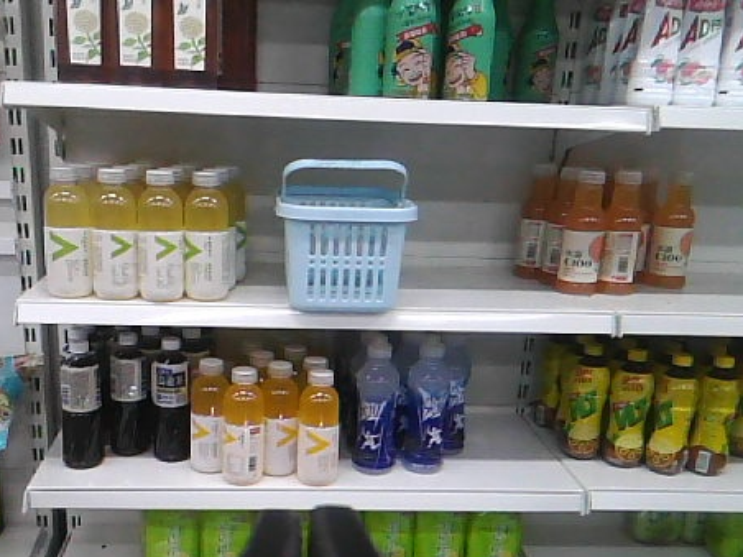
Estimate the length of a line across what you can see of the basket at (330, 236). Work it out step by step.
True size ≈ 16.9 cm
Edge pixels: (283, 236), (405, 236)
Size in the image = 405 - 283 = 122 px
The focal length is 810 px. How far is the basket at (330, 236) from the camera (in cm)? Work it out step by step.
Distance = focal length * true size / size in the image = 810 * 16.9 / 122 = 112.2 cm
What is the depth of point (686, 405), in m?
1.34
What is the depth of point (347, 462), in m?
1.37
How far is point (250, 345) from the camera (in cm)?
140.2
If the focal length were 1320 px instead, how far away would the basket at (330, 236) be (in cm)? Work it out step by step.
Distance = focal length * true size / size in the image = 1320 * 16.9 / 122 = 182.9 cm
